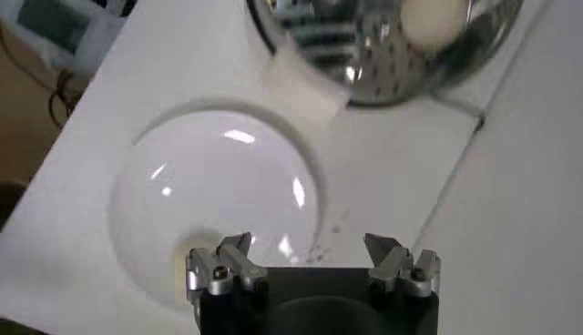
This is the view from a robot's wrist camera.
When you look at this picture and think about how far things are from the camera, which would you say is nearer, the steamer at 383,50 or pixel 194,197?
The steamer at 383,50.
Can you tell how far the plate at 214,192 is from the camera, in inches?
18.6 in.
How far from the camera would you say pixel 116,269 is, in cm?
45.6 cm.
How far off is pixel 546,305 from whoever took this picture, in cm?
49.7 cm.
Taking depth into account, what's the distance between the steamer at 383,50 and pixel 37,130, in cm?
125.9 cm.
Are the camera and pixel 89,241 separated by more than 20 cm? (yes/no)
Yes.
